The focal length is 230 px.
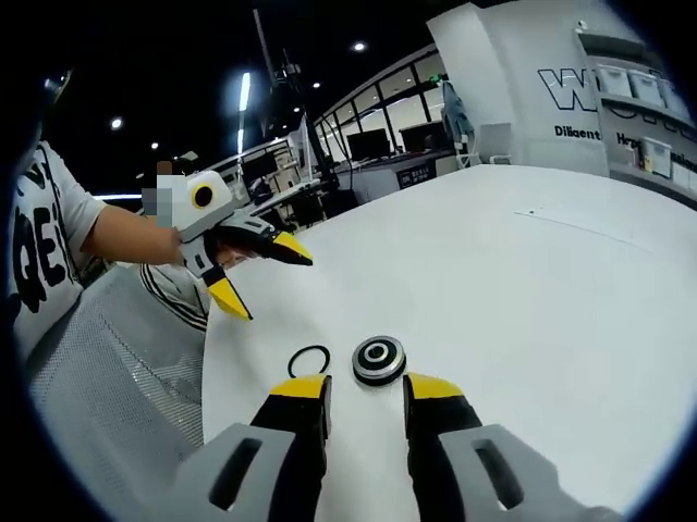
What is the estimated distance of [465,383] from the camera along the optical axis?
5.59 inches

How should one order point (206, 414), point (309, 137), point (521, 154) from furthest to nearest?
point (521, 154), point (309, 137), point (206, 414)

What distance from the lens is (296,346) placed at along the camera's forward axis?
0.234 meters

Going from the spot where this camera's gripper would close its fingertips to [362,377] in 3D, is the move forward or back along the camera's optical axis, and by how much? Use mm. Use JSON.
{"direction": "forward", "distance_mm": 41}

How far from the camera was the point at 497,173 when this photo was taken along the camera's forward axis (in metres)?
0.699

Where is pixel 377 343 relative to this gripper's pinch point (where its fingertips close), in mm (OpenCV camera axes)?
(12, 2, 59)

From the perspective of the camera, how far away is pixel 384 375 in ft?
0.517

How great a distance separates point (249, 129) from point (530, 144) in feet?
15.518

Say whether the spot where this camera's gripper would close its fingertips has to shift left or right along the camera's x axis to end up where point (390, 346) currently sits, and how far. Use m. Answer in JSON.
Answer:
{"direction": "right", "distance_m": 0.022}

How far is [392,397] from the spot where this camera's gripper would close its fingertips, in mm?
50

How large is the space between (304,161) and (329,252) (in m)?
0.561

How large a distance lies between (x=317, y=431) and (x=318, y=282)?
28.6 cm

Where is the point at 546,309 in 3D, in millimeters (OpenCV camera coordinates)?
(180, 41, 166)

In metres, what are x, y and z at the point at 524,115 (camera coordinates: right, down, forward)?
(1.620, -1.481, 1.445)

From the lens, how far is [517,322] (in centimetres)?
17.0

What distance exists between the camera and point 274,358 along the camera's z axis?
224mm

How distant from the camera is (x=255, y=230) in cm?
23.7

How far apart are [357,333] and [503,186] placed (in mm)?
595

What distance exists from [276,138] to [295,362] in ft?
18.282

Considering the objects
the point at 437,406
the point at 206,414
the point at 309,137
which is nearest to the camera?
the point at 437,406

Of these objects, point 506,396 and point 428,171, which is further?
point 428,171

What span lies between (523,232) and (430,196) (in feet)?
1.142

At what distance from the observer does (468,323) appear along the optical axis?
19.3 cm

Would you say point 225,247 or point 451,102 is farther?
point 451,102

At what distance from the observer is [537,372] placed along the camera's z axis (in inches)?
4.76

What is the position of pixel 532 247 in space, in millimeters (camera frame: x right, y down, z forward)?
(243, -28, 257)

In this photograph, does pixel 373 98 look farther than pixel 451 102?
Yes
